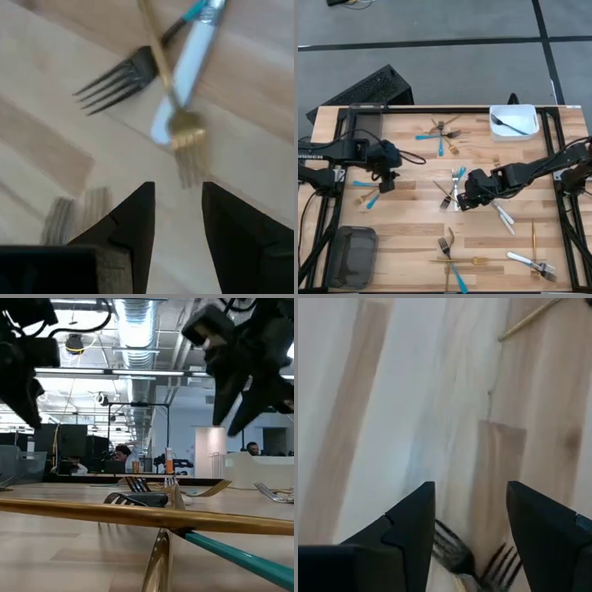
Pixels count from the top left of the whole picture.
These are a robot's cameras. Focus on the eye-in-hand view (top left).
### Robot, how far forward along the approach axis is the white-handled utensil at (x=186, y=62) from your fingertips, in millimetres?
83 millimetres

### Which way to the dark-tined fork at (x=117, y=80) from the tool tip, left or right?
left

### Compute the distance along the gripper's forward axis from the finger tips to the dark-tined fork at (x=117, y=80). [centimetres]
11.3 centimetres

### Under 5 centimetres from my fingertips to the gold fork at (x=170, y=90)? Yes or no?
no

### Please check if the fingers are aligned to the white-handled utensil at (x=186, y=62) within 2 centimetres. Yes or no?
no

